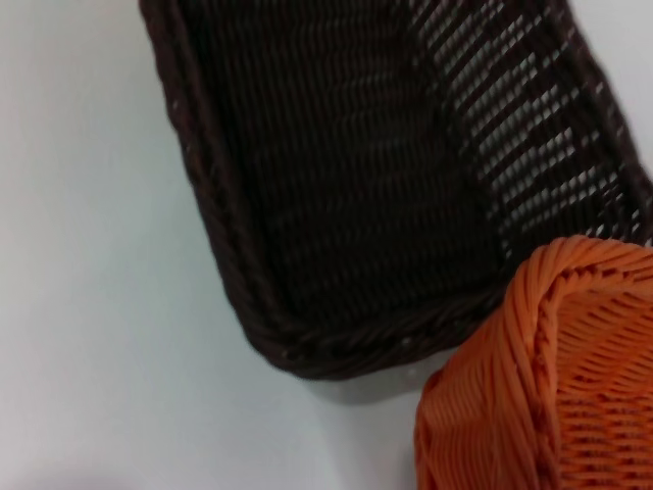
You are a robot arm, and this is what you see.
measured depth of the brown basket at [337, 204] (centimetres) = 34.4
measured depth of the point at [130, 294] (centimetres) = 31.1
measured depth of the point at [71, 245] (centimetres) = 31.4
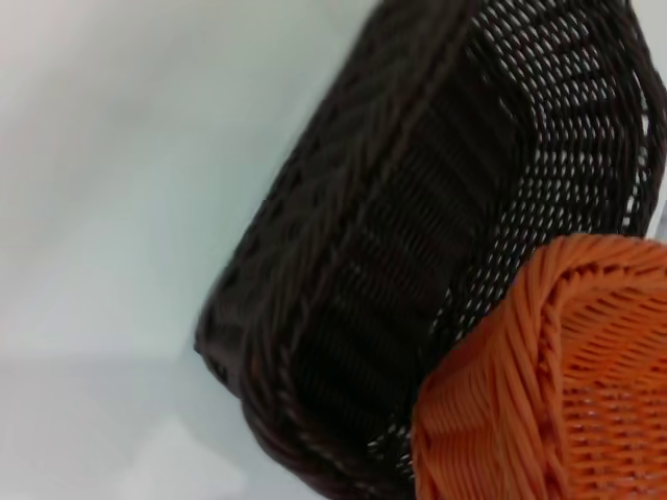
measured depth of the brown basket at [417, 207] (centimetres) = 36.9
measured depth of the point at [414, 201] (centimetres) = 36.8
measured depth of the point at [546, 64] (centimetres) = 38.8
